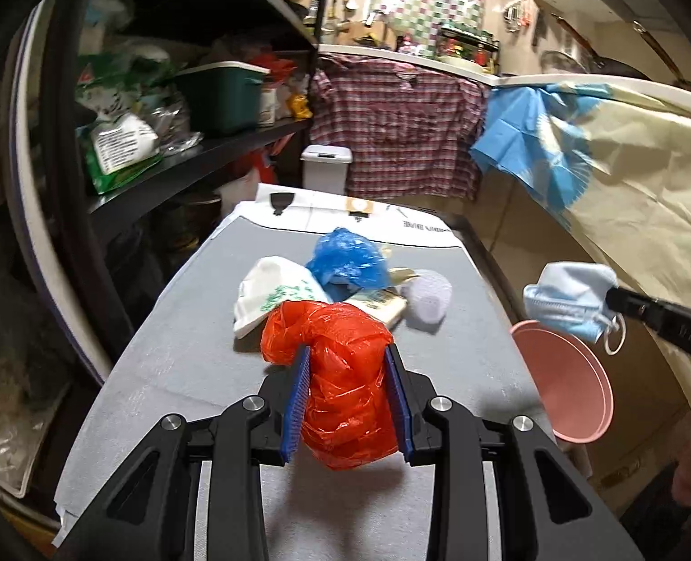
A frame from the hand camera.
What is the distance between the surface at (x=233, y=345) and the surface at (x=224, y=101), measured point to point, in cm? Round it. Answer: 48cm.
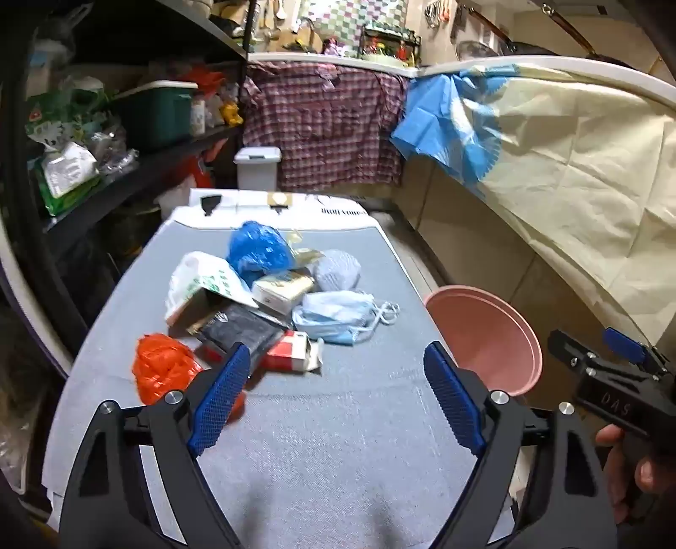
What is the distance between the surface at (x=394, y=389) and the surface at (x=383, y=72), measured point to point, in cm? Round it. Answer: 132cm.
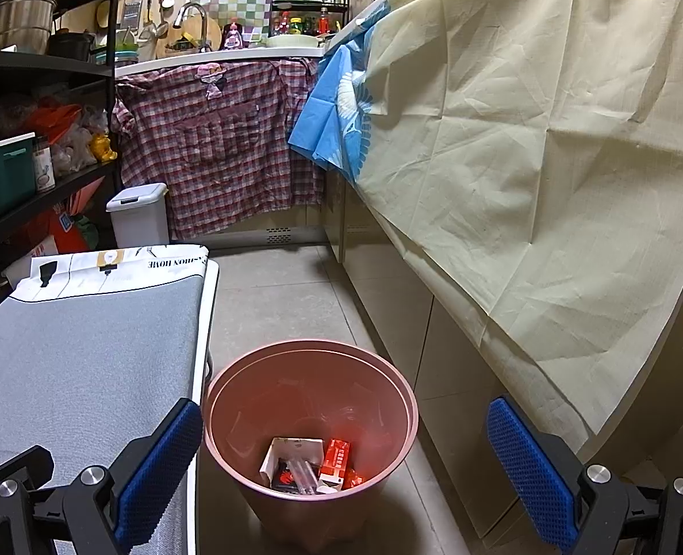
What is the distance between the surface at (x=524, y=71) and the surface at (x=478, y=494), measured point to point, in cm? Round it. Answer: 48cm.
